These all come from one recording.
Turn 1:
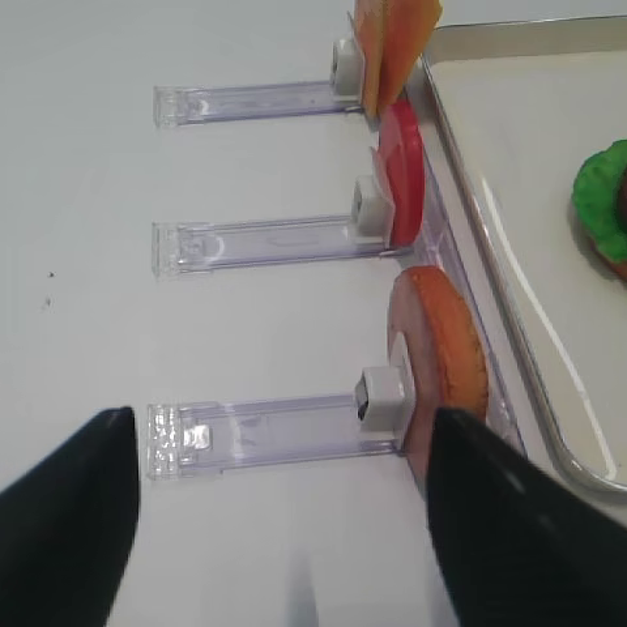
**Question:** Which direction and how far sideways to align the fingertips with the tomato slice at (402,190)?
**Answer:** Maybe 7.1 centimetres to the right.

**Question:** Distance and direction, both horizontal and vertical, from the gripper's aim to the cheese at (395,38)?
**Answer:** You'd go 7.9 centimetres to the right and 6.6 centimetres up.

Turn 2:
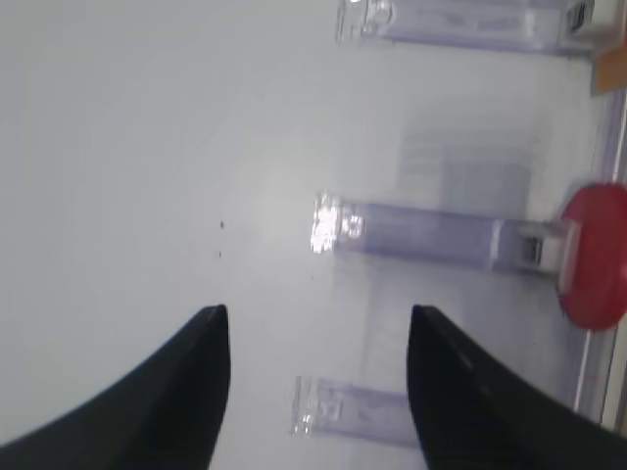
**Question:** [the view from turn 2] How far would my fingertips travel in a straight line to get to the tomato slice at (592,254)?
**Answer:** Roughly 18.8 centimetres.

